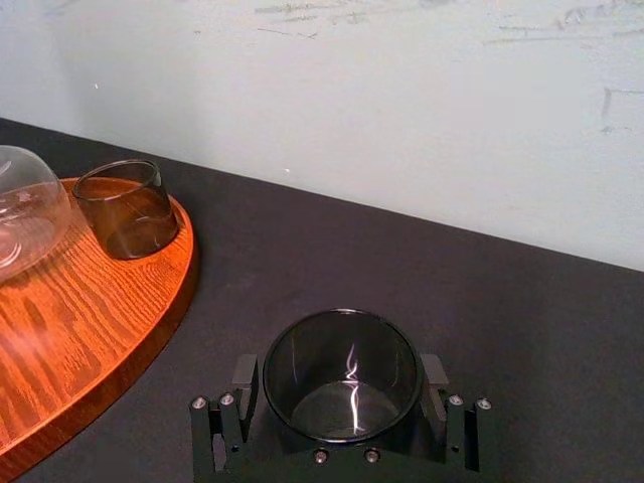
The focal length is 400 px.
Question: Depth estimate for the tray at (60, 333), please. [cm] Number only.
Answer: 27.1

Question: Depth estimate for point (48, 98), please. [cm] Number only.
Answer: 58.8

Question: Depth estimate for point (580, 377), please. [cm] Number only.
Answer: 22.4

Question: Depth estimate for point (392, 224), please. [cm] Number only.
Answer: 35.6

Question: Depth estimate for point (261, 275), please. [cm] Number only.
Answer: 31.2

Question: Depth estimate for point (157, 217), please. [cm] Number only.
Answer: 32.8

